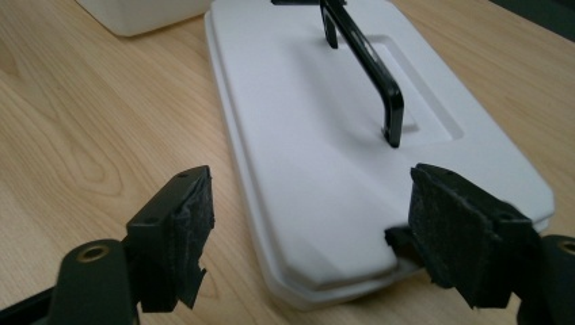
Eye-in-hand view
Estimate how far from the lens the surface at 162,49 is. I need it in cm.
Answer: About 23.1 centimetres
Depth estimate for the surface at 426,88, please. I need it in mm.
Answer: About 218 millimetres
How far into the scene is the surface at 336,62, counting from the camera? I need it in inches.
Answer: About 8.4 inches
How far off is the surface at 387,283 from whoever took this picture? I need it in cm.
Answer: About 14.1 centimetres
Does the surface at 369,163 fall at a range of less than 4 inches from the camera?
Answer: No
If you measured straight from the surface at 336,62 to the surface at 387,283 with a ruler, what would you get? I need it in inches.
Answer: About 5.9 inches
